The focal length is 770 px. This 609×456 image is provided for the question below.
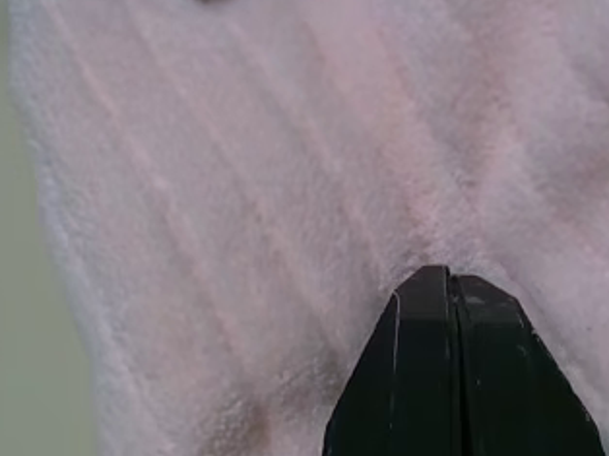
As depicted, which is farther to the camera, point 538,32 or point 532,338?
point 538,32

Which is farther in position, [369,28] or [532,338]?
[369,28]

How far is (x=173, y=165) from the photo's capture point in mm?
169

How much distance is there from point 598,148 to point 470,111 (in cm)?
2.8

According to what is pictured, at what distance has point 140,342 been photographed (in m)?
0.157

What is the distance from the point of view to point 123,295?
0.530 ft

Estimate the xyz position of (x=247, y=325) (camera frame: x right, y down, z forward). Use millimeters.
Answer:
(-11, 19, 152)

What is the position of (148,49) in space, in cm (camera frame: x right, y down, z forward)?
(-3.7, -4.2, 18.5)

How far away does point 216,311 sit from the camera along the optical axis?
15.5 centimetres

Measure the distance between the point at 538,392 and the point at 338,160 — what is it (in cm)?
7.3

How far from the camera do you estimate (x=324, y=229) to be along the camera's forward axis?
0.161 metres

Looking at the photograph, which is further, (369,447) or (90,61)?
(90,61)

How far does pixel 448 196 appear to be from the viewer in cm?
16.1

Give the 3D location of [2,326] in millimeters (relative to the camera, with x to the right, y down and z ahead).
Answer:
(-57, 19, 149)

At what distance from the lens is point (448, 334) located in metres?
0.127

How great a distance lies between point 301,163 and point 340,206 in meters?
0.013

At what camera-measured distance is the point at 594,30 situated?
0.525 ft

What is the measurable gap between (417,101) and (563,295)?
0.053 m

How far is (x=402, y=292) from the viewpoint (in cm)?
14.4

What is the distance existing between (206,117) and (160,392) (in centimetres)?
6.2

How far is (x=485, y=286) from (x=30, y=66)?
4.79 inches
